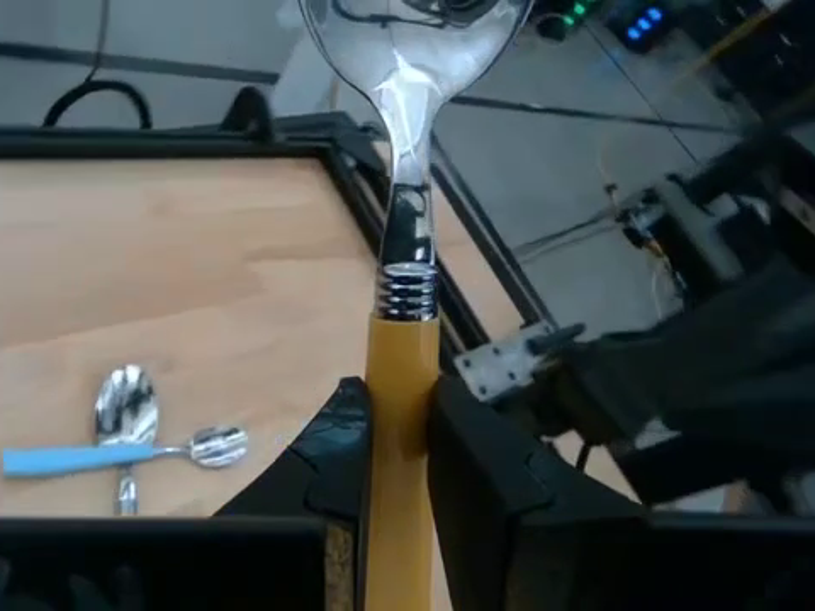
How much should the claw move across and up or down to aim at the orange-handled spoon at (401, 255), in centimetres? right by 0 cm; up by 3 cm
